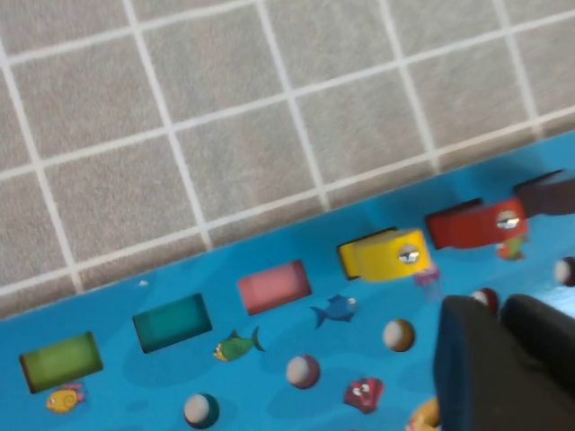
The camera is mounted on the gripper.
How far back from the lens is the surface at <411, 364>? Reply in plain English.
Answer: 22.5 centimetres, roughly.
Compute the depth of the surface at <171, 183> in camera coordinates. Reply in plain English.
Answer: About 21.9 centimetres.
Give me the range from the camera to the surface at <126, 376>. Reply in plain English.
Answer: Estimated at 20.8 centimetres.
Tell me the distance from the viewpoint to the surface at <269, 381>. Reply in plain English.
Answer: About 21.6 centimetres.
